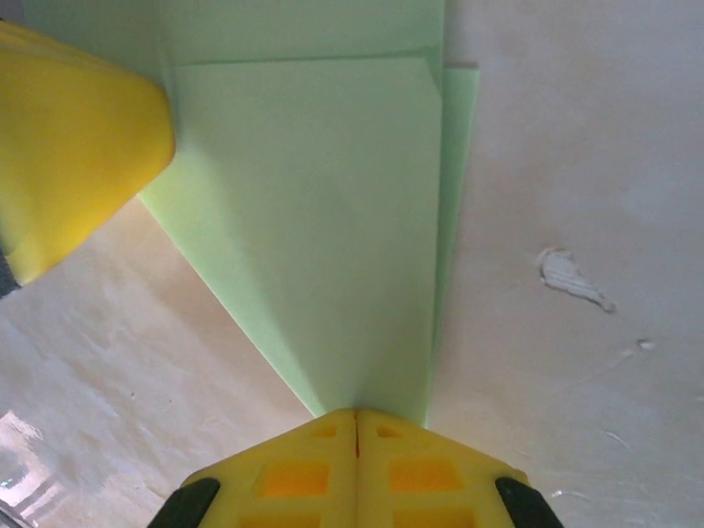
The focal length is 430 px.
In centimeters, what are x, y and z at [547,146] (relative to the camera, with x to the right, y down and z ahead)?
(2.8, -1.7, 6.1)

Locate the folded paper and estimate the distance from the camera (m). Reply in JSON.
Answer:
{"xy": [319, 220], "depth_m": 0.081}

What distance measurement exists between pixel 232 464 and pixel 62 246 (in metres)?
0.04

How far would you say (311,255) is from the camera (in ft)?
0.28

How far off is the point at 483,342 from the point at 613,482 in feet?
0.10

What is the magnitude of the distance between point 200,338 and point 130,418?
0.171 feet

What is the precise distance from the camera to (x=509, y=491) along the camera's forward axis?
6.0 cm

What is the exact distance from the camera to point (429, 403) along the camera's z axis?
0.275 feet

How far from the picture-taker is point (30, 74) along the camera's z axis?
0.192ft

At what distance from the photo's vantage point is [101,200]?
0.07m

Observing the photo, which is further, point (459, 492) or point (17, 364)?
point (17, 364)

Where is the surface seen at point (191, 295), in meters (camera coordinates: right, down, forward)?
(-0.039, 0.006, 0.104)

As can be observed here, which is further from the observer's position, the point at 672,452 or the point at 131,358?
the point at 131,358

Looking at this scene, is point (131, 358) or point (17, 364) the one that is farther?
point (17, 364)

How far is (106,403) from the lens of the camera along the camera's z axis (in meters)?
0.14

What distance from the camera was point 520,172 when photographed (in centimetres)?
6.4

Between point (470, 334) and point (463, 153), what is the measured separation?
0.102 ft

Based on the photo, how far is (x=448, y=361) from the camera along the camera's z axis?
0.08 m
